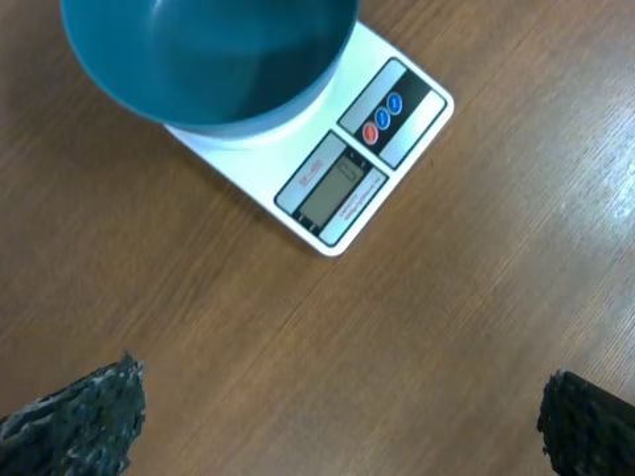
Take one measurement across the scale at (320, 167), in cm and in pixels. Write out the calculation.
Physical span ≈ 15.3 cm
Edges: (250, 195), (379, 36)
Apparent span = √((379 - 250)² + (195 - 36)²) = 205 px
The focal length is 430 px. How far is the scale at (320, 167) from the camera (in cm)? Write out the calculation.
Distance from the camera = focal length · physical span / apparent span = 430 · 15.3 / 205 = 32.1 cm
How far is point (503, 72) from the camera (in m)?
0.34
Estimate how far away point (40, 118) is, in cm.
33.5
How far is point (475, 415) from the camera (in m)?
0.31
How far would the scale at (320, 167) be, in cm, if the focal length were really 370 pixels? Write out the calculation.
Distance from the camera = focal length · physical span / apparent span = 370 · 15.3 / 205 = 27.6 cm
